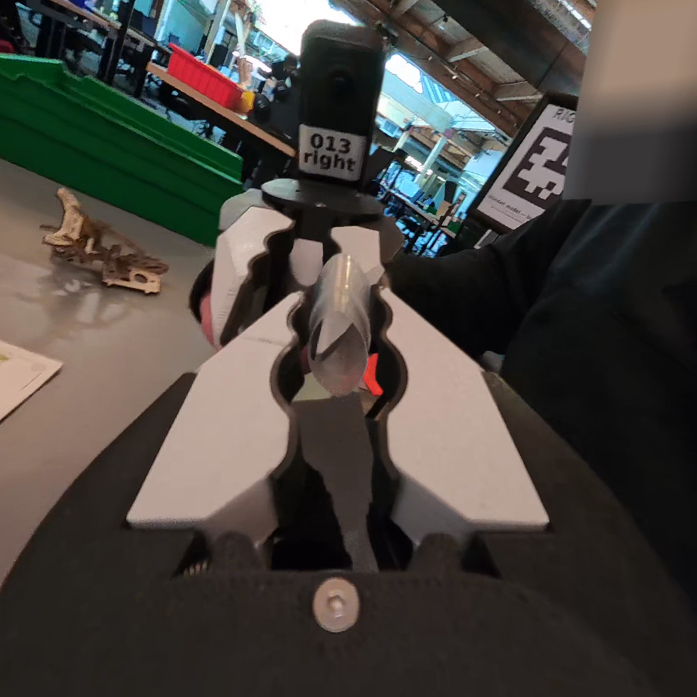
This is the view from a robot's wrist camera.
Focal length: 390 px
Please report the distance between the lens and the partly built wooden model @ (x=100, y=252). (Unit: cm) Maybe 35.3 cm.
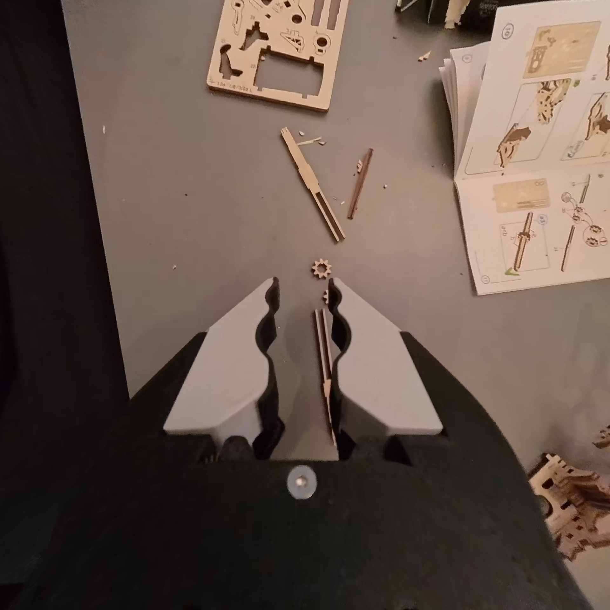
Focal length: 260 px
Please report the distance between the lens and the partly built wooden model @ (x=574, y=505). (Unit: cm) Maybe 16.0 cm.
